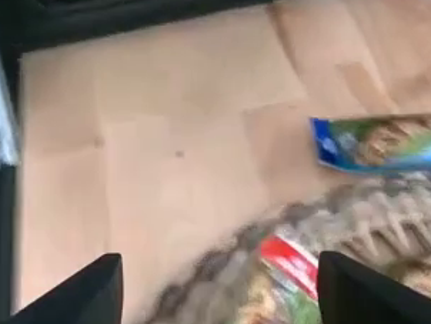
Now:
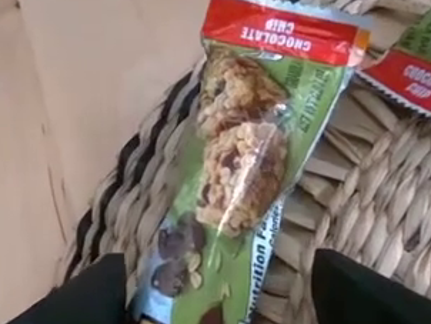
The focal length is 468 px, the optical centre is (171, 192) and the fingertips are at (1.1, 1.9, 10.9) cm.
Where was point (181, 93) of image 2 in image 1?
[210, 262]
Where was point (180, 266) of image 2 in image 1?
out of view
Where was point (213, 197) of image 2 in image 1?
out of view
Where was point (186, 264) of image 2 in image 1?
out of view
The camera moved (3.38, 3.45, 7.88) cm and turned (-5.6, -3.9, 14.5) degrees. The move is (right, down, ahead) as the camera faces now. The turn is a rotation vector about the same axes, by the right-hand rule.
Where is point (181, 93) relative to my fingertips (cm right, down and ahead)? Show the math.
In image 1: (210, 262)
Lens distortion: small
Without the rotation = (210, 262) rotated by (5.6, 3.9, -14.5) degrees = (252, 201)
Shift in y = 201 - 93 = 108 px
Pixels from centre = 201 - 192 = 9 px
Depth = (focal length × move down - pixels from centre × move ahead) / shift = (468 × 3.45 - 9 × 7.88) / 108 = (1614.6 - 70.92) / 108 = 1543.68 / 108 = 14.3 cm
Right of the camera = (x - centre x) × depth / focal length = (181 - 171) × 14.3 / 468 = 0.3 cm
Down from the camera = (y - centre y) × depth / focal length = (93 - 192) × 14.3 / 468 = -3.0 cm
Offset = (right, down, depth) - fingertips = (0.3, -3.0, 14.3) - (1.1, 1.9, 10.9) = (-0.8, -4.9, 3.4) cm
Is that point where the fingertips would close? no
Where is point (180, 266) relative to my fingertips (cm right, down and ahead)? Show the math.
In image 1: out of view, so can't triangulate
Depth by eye ≈ 9.4 cm
Right of the camera = (x - centre x) × depth / focal length = (180 - 171) × 9.4 / 468 = 0.2 cm
Down from the camera = (y - centre y) × depth / focal length = (266 - 192) × 9.4 / 468 = 1.5 cm
Offset = (right, down, depth) - fingertips = (0.2, 1.5, 9.4) - (1.1, 1.9, 10.9) = (-0.9, -0.4, -1.5) cm
Is that point where the fingertips would close? yes
